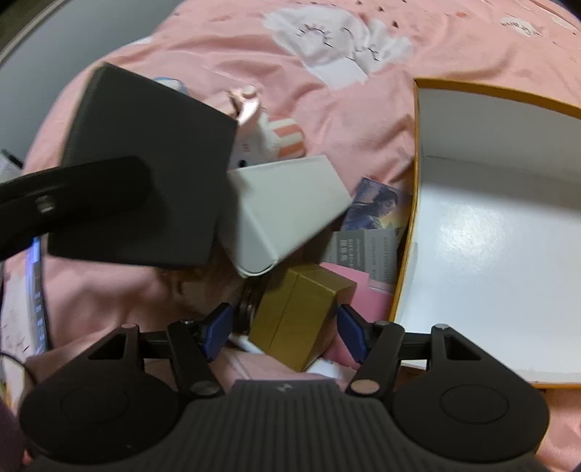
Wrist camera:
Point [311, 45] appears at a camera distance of 32 cm.
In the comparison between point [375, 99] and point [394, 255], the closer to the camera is point [394, 255].
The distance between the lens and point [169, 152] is 8 cm.
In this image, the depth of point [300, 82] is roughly 31 cm.
